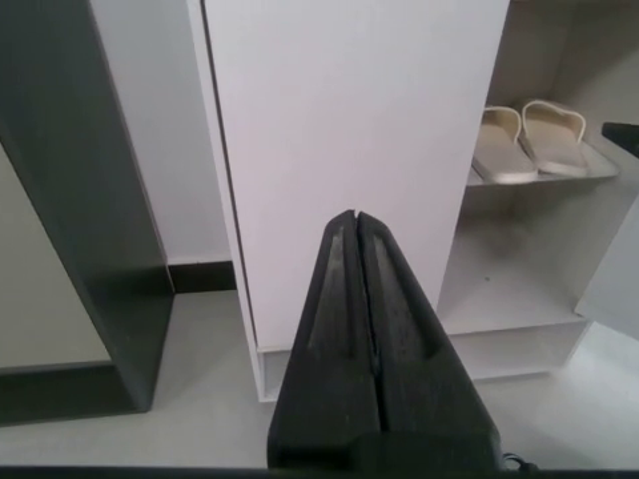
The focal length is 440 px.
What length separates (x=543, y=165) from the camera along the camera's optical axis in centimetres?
53.1

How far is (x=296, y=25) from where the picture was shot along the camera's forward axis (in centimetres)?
34.1

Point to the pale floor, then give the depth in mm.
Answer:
(203,398), 667 mm

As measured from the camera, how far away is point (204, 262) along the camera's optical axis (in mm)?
810

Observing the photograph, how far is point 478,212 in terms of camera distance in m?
0.793

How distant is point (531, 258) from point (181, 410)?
0.602m

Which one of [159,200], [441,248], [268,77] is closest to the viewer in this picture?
[268,77]

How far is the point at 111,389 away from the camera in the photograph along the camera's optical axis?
59.4 cm

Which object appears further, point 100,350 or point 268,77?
point 100,350

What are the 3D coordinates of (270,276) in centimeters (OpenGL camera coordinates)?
(-5.6, -4.2, -50.4)

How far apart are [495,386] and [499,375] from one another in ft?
0.094

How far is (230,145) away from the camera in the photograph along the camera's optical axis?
398 millimetres

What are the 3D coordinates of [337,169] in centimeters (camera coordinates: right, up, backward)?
(1.8, 6.8, -42.6)

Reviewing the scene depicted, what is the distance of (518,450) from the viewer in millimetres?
622

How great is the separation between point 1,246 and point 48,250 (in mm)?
42

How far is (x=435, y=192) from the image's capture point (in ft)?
1.494

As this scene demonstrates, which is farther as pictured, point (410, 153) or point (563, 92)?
point (563, 92)

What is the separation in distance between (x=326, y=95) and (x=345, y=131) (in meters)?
0.038
